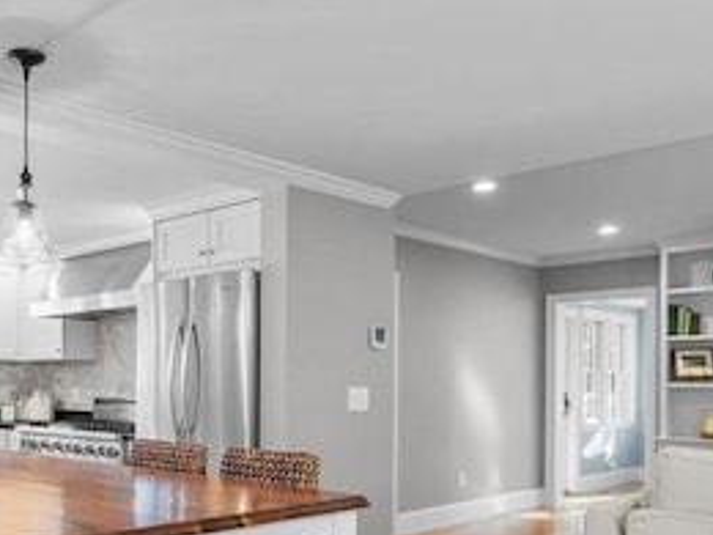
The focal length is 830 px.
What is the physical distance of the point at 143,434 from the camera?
15.7 ft

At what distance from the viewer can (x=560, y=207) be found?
610 centimetres

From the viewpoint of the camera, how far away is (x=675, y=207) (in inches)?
245

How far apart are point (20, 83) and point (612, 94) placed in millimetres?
2189

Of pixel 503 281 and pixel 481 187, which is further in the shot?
pixel 503 281

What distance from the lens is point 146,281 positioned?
4928mm

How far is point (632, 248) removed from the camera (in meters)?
7.93

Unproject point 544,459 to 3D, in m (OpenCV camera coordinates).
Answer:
(1.77, 1.89, 8.32)

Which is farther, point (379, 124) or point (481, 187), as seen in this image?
point (481, 187)

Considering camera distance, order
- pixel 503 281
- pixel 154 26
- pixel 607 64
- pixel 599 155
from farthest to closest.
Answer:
1. pixel 503 281
2. pixel 599 155
3. pixel 607 64
4. pixel 154 26

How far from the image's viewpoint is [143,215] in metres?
5.11

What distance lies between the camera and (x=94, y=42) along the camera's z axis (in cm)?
267

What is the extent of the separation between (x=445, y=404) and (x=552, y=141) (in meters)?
3.55

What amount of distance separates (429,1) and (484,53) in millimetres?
468

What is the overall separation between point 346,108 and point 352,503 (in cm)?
170

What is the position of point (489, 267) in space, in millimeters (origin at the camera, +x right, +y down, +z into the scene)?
(1134, 42, 7856)

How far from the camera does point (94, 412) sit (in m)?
6.35

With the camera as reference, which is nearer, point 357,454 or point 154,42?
point 154,42

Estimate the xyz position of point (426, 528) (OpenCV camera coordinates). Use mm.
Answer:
(548, 2125, 6725)

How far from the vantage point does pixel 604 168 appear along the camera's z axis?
5.05m

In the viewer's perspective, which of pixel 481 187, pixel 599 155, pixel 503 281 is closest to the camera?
pixel 599 155

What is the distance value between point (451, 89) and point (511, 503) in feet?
17.9

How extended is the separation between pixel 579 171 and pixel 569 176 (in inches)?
5.4
